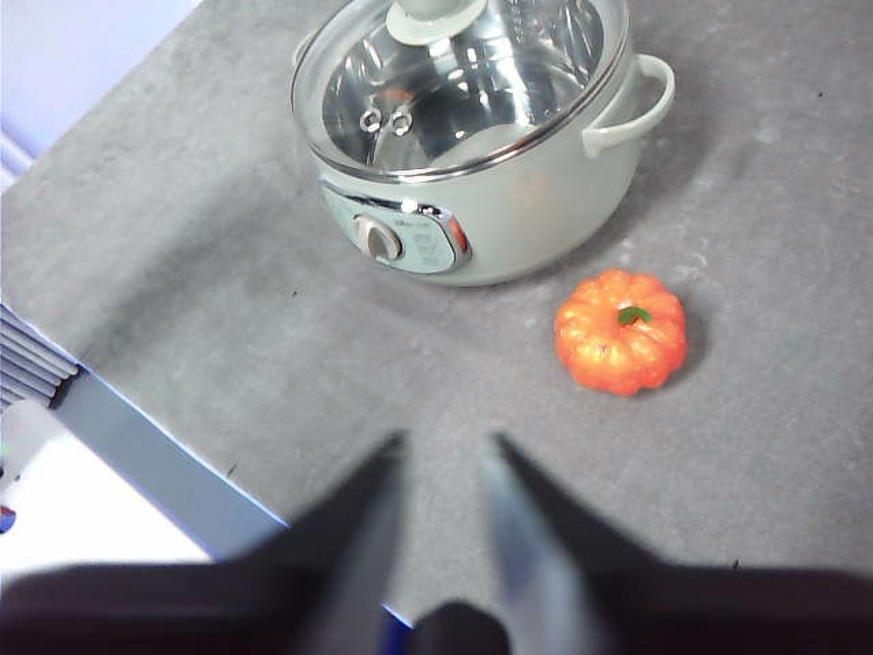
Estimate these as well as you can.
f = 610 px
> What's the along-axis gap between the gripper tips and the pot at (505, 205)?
0.277 m
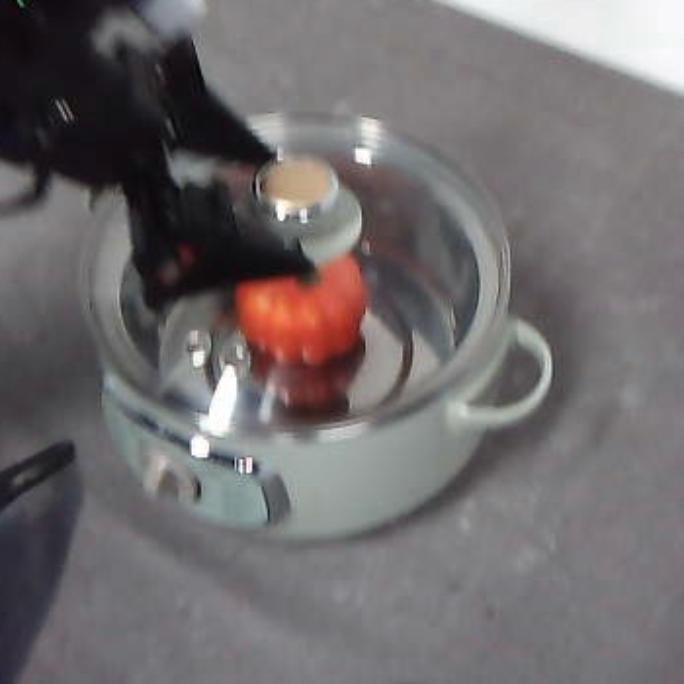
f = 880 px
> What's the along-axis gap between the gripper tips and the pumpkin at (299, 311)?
0.372 m
